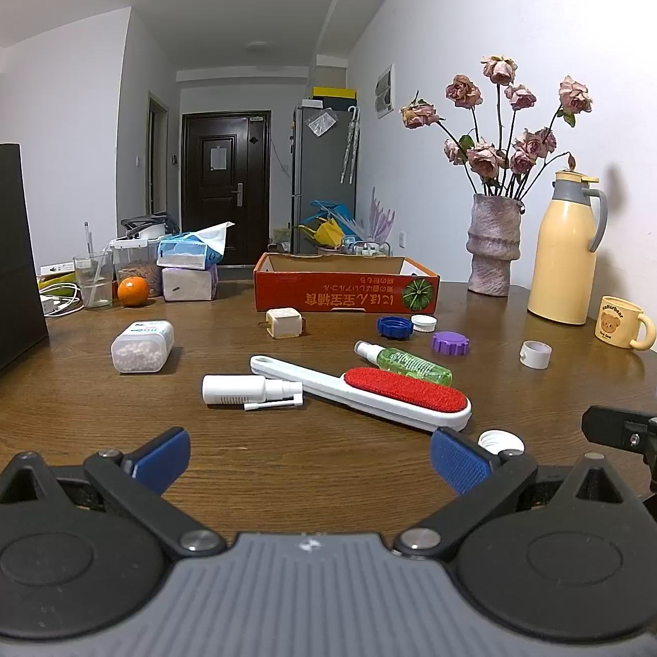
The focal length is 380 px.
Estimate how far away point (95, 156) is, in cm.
233.6
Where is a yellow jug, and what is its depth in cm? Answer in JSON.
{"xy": [570, 238], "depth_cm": 59.5}
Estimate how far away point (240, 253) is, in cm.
492.7
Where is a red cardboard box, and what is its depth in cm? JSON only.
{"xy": [309, 283], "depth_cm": 63.8}
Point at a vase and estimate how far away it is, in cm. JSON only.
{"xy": [494, 233], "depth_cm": 77.4}
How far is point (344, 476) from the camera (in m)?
0.274
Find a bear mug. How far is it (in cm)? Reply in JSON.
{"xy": [620, 318], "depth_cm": 52.1}
